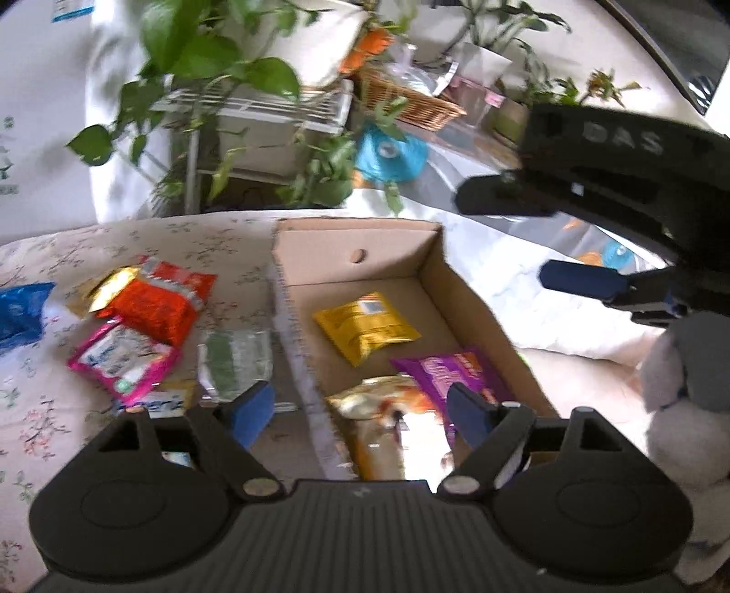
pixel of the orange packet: (155,304)
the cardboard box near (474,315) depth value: 342 millimetres.
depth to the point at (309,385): 226 millimetres.
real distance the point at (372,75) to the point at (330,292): 346 millimetres.
